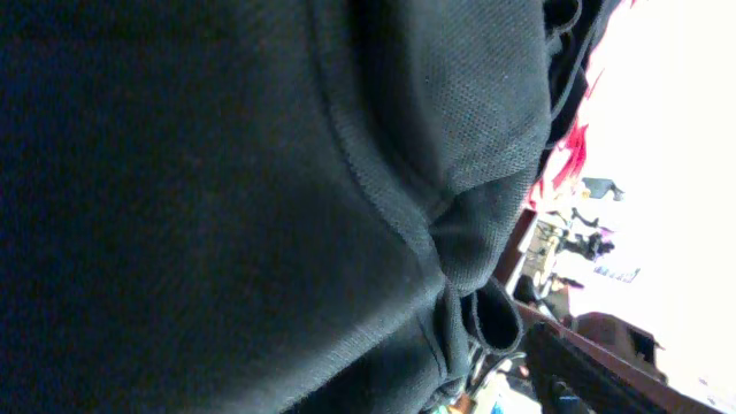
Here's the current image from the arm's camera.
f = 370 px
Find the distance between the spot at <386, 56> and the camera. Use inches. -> 2.8
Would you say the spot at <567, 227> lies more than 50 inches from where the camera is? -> Yes.
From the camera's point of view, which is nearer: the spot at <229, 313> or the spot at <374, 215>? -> spot at <229, 313>
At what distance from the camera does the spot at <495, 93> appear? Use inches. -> 3.3
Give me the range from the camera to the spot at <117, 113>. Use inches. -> 2.2
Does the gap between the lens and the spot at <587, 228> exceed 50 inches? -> Yes.
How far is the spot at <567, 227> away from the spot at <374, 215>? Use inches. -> 107.1
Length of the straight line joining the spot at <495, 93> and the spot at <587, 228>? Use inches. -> 106.5
